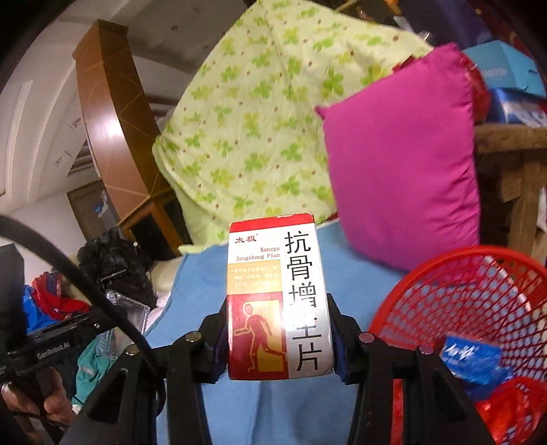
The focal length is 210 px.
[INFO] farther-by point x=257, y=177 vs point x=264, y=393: 75.5 centimetres
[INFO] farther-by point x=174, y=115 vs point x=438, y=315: 81.9 centimetres
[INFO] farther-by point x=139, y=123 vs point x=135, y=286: 20.0 centimetres
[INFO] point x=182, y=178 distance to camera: 104.5 centimetres
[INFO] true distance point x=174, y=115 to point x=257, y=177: 70.4 centimetres
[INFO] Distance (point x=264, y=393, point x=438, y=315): 27.8 centimetres
